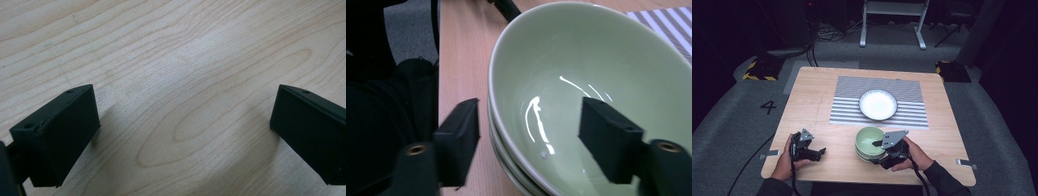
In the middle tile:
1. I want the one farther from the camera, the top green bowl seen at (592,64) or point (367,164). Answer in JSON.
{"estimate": "point (367,164)"}
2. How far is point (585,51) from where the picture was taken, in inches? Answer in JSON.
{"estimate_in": 5.7}
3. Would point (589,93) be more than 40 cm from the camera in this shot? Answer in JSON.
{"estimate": false}
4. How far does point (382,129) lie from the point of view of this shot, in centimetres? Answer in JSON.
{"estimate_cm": 21.5}
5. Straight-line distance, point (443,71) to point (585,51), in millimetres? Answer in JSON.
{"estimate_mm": 165}
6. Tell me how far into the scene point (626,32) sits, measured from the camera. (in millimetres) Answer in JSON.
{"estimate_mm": 126}
